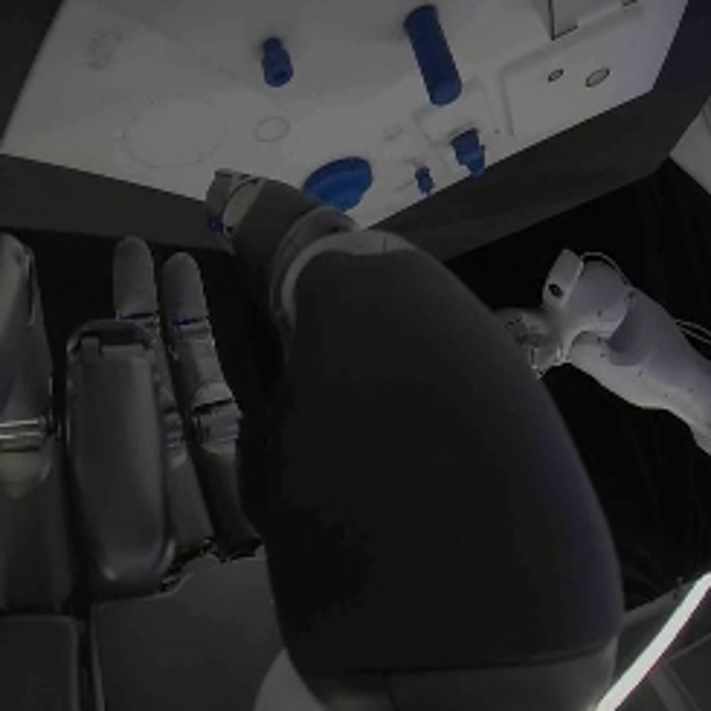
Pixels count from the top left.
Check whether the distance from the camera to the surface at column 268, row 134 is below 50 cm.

yes

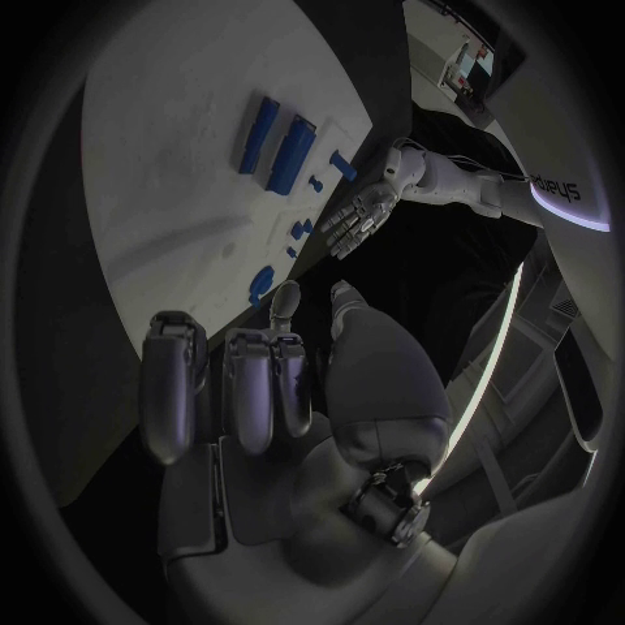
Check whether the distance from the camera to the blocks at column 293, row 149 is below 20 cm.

yes

